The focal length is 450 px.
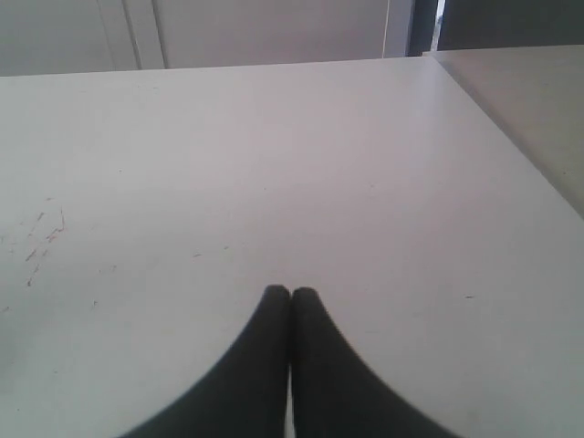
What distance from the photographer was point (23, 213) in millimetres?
435

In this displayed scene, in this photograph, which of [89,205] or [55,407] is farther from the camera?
[89,205]

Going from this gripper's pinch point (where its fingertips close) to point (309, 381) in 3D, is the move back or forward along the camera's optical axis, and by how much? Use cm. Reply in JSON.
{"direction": "back", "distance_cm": 4.5}

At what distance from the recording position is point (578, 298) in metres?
0.327

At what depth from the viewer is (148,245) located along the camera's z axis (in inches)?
15.40

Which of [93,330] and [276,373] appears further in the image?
[93,330]

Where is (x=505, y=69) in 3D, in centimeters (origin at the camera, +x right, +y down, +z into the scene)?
(31.7, -19.4, 67.3)

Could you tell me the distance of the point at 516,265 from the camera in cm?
35.7

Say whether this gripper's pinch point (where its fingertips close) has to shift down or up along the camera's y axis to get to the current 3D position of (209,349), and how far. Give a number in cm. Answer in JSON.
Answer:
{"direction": "down", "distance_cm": 6.8}

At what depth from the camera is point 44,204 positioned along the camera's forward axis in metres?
0.445

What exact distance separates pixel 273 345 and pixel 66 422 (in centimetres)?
24.5

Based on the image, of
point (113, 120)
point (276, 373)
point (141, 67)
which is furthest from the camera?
point (141, 67)

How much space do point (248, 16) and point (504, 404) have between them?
84.9 centimetres

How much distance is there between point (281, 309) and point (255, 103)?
0.532 m

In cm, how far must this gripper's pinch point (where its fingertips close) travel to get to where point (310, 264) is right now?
24.7

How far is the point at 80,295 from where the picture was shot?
1.149ft

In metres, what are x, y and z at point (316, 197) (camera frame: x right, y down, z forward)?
(0.025, -0.003, 0.436)

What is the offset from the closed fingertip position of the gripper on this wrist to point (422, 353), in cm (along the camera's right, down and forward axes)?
(8.6, 6.7, 17.3)

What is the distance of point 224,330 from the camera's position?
31.6 cm

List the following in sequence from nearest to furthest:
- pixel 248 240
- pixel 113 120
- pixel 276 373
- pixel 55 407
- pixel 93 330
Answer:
pixel 276 373
pixel 55 407
pixel 93 330
pixel 248 240
pixel 113 120

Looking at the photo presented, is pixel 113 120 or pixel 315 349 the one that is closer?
pixel 315 349

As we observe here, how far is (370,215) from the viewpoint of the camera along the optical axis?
411mm

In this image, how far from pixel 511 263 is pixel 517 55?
0.488m

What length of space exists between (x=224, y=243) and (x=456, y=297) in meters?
0.192

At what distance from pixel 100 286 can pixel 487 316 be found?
29.0cm

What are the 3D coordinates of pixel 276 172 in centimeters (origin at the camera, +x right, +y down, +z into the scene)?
(-1.5, -3.0, 47.6)

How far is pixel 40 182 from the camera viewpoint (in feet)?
1.565
